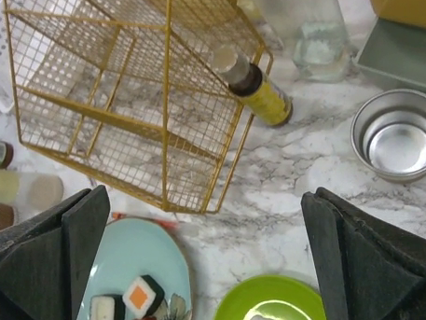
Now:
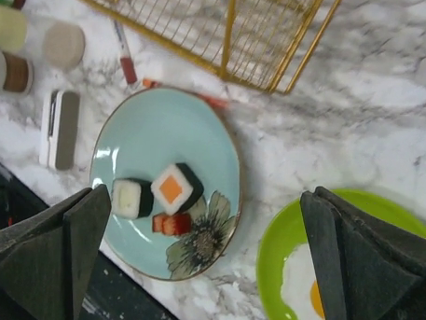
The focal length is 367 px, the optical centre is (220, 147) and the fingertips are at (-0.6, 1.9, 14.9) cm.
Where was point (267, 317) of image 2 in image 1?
out of view
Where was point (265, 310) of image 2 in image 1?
out of view
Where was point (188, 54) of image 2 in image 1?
[144, 193]
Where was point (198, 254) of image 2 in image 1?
out of view
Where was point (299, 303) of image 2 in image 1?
out of view
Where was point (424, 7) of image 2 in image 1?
[292, 147]
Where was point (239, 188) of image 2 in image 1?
[190, 287]
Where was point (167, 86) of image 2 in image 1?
[130, 216]
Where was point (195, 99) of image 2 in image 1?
[152, 223]
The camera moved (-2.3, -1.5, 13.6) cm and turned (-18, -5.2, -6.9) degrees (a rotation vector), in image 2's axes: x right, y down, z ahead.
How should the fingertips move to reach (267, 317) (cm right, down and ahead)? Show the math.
In image 1: out of view, so can't triangulate
Depth by eye ≈ 31.7 cm
Right of the camera ≈ 4.2 cm
Down from the camera ≈ 14.8 cm
From the fingertips = (right, down, depth) - fingertips = (4.2, 14.8, 31.7) - (-0.6, 1.9, 14.9) = (4.8, 12.9, 16.8) cm
Would the fingertips close on that exact spot? no
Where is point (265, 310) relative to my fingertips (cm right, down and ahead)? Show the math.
In image 1: out of view, so can't triangulate
Depth by eye ≈ 31.9 cm
Right of the camera ≈ 4.0 cm
Down from the camera ≈ 14.3 cm
From the fingertips = (right, down, depth) - fingertips = (4.0, 14.3, 31.9) - (-0.6, 1.9, 14.9) = (4.6, 12.4, 17.0) cm
Would the fingertips close on that exact spot? no
